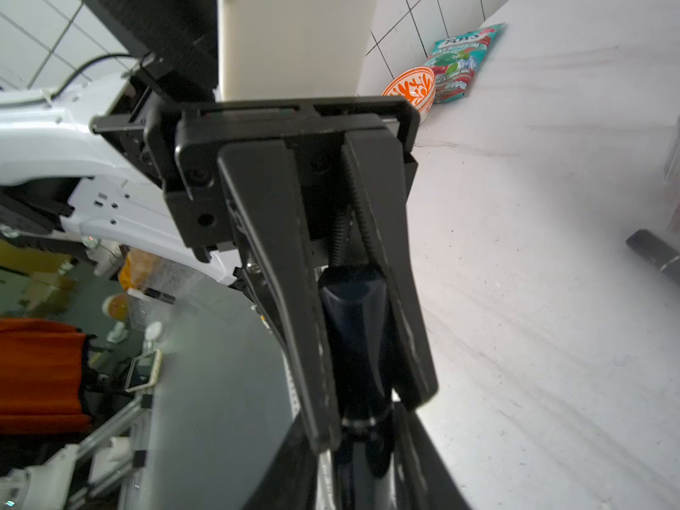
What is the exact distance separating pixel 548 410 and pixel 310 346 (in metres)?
0.32

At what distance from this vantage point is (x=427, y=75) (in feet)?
1.71

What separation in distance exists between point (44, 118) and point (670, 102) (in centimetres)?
62.7

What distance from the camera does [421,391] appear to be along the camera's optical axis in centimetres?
8.0

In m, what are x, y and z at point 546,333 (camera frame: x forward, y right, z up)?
(0.297, 0.225, -0.079)

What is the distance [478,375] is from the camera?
0.32 m

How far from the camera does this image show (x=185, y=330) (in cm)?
73.8

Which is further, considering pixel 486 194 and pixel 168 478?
pixel 168 478

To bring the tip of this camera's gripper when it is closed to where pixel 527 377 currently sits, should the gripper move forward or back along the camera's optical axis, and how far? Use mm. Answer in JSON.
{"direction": "forward", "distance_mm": 197}

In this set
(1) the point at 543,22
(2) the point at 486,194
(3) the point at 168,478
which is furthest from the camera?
(3) the point at 168,478

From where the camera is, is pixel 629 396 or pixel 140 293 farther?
pixel 140 293

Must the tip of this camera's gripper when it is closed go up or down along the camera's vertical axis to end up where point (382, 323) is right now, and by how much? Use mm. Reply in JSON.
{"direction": "up", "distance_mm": 34}

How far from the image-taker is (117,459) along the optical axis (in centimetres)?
65.7

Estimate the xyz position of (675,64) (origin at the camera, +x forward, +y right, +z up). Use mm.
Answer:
(326, 411, 217)

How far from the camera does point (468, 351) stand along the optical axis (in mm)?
336

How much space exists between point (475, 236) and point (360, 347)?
369 mm

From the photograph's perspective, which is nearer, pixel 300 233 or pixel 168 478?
pixel 300 233

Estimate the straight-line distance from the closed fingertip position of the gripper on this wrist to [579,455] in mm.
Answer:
287

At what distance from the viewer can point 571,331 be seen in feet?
0.94

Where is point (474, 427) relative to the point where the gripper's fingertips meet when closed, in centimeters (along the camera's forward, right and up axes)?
(20.8, 14.1, -12.5)

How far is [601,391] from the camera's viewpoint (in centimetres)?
25.4

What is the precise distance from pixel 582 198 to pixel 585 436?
242 mm

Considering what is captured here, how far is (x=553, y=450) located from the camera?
0.26 m

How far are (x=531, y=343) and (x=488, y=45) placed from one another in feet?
1.66

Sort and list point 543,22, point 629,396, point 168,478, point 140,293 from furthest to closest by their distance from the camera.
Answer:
point 140,293 > point 168,478 > point 543,22 > point 629,396

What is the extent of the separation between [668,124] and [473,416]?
0.38 metres

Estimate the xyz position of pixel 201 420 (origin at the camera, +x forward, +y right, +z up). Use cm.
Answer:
(56.8, -26.6, -29.8)
